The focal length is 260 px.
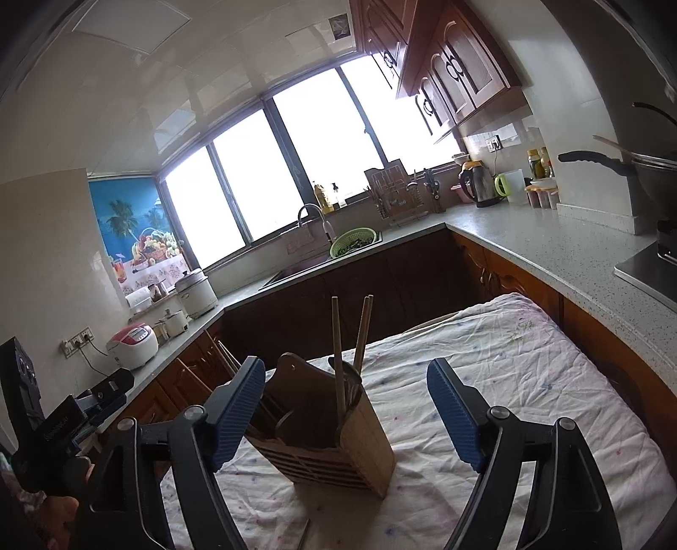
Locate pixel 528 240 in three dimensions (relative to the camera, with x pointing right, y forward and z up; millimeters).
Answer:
(509, 578, 137)

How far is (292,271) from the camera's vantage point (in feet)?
5.891

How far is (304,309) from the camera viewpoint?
58.93 inches

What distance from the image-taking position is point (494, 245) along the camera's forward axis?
0.667 m

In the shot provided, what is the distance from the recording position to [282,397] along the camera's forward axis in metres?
0.293

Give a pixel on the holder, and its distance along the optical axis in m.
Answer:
(338, 448), 0.195 m

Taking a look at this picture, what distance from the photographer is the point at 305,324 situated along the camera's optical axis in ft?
5.035

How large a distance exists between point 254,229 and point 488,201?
6.077 ft

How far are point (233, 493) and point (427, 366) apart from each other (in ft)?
1.297

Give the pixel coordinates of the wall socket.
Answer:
[78, 340]

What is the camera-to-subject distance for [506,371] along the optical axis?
32.3cm

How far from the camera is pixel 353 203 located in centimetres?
178.9

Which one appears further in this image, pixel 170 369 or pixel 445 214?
pixel 445 214

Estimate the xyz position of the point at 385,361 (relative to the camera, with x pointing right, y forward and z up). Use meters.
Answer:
(0.080, 0.492, -0.137)

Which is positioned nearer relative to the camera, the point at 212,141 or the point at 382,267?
the point at 382,267

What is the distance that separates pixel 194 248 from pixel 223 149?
1003 millimetres

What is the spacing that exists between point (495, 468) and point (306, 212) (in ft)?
6.798

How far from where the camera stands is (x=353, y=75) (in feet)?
5.297

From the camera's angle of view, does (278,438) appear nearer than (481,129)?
Yes
